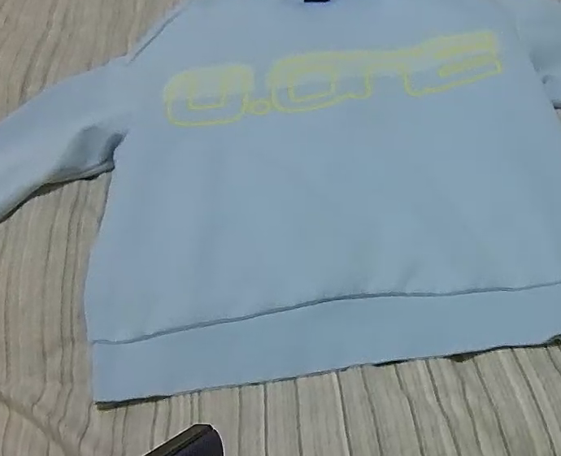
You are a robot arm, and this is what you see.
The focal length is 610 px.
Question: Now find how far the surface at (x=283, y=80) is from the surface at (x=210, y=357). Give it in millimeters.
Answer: 315 millimeters.

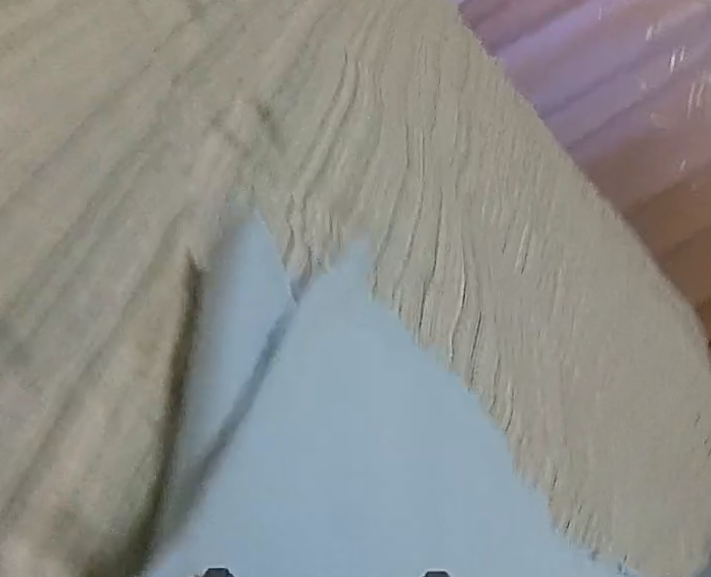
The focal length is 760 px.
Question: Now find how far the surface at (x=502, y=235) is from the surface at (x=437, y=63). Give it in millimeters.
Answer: 273 millimeters.

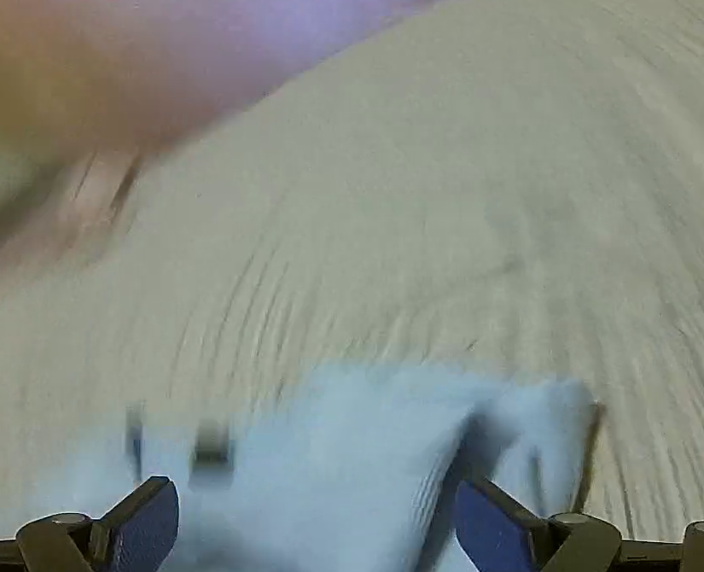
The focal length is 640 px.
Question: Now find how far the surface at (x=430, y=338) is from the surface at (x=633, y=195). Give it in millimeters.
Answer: 148 millimeters.

